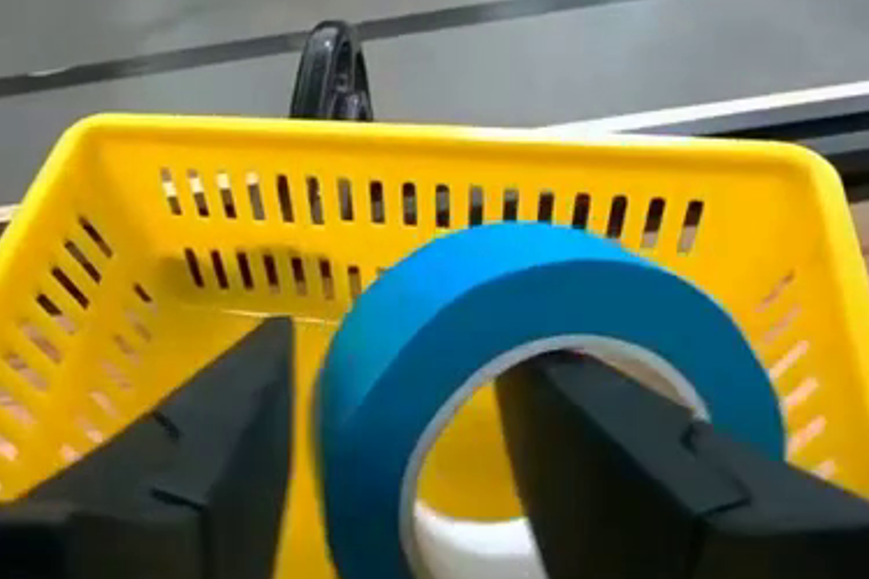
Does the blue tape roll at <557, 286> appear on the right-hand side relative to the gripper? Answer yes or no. yes
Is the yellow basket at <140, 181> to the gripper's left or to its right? The yellow basket at <140, 181>? left.
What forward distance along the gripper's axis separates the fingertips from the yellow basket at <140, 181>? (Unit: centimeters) 8 cm from the fingertips.
